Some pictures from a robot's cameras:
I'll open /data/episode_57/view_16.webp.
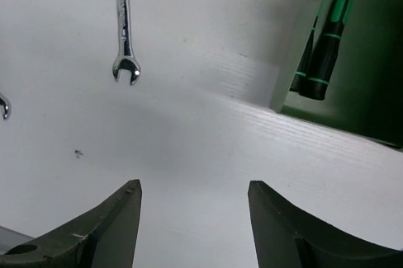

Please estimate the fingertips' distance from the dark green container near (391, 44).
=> 227 mm.
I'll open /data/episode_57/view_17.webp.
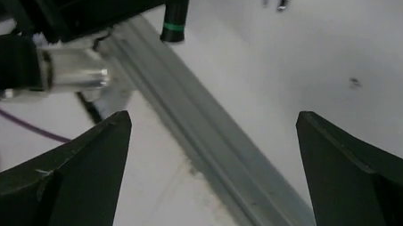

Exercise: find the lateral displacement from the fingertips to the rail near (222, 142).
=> 8 mm right.
